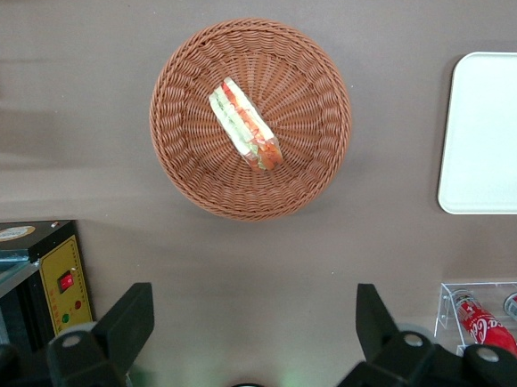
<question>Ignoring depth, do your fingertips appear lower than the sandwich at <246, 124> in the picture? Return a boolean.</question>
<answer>true</answer>
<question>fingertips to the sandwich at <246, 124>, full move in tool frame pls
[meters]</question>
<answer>left 0.034; up 0.072; forward 0.306</answer>
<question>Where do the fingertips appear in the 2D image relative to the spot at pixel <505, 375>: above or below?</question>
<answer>above</answer>
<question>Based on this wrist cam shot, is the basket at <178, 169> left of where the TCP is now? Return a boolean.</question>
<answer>true</answer>
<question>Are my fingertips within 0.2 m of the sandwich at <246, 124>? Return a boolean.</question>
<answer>false</answer>
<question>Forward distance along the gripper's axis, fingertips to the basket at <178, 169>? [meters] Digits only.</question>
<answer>0.369</answer>
